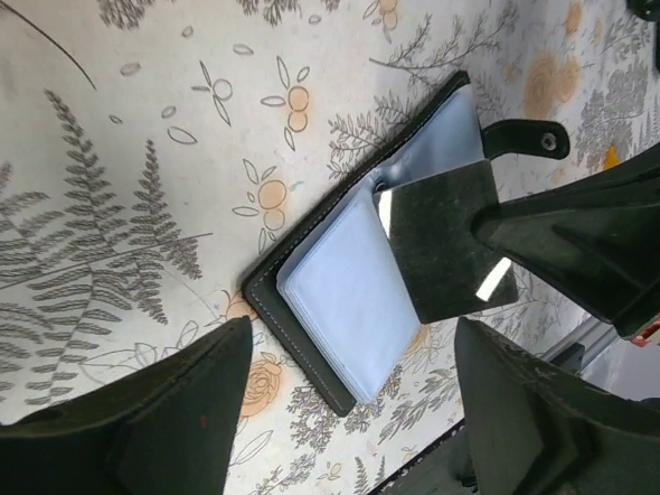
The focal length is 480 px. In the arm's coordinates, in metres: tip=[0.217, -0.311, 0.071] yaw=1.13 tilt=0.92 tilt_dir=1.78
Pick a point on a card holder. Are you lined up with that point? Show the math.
Card holder: at (434, 147)
Spot straight below the gripper: (254, 283)
Offset right in the image ≈ 0.100 m
Offset up in the image ≈ 0.043 m
Image right, in the arm's axes = (cos(yaw), sin(yaw)) = (cos(1.13), sin(1.13)) = (0.427, 0.904)
Image up, in the arm's axes = (-sin(yaw), cos(yaw)) = (-0.904, 0.427)
Move = offset right × image right + offset up × image up = 0.100 × (0.427, 0.904) + 0.043 × (-0.904, 0.427) = (0.004, 0.109) m
New position = tip + move = (0.217, -0.311) + (0.004, 0.109) = (0.221, -0.202) m
Length of the move = √(0.004² + 0.109²) = 0.109 m
Lined up (within 0.02 m)? 0.109 ≥ 0.02, so no
